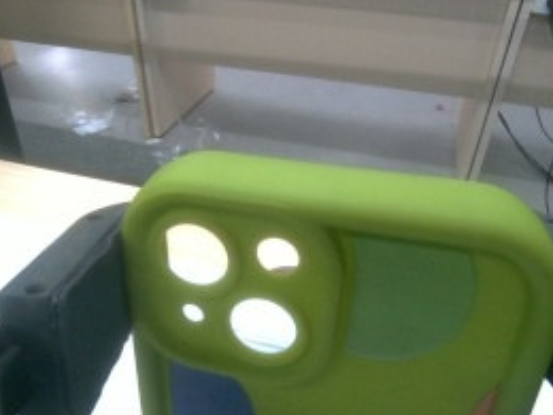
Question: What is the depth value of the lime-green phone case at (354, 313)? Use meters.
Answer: 0.082

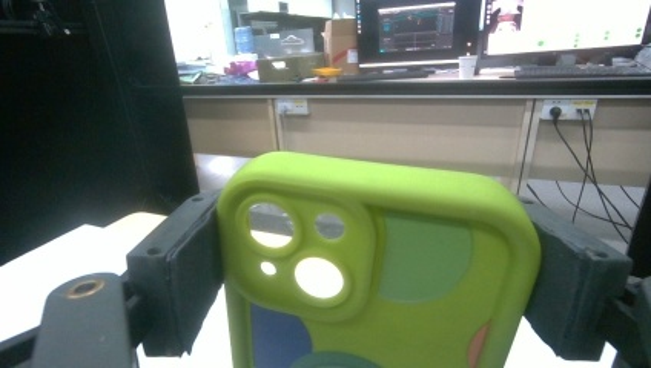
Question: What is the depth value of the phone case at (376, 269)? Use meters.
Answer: 0.081

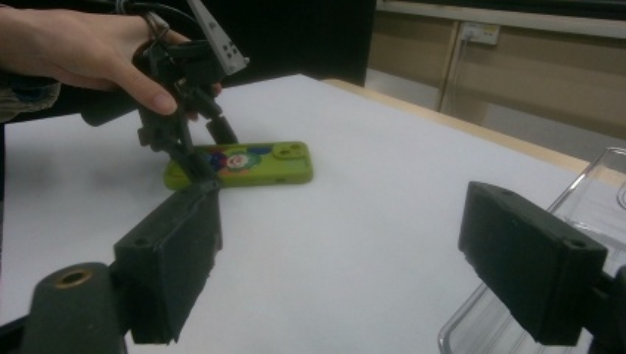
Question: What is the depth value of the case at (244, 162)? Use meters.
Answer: 0.344

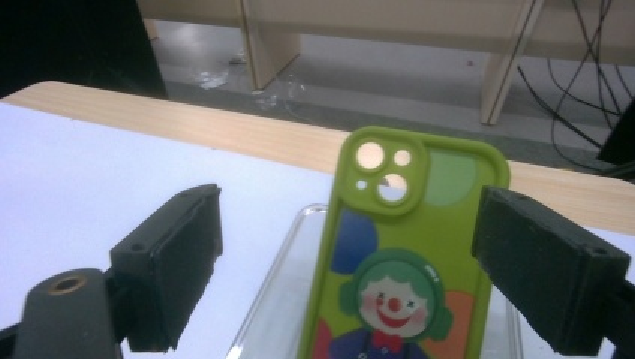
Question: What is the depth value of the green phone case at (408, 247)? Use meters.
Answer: 0.158

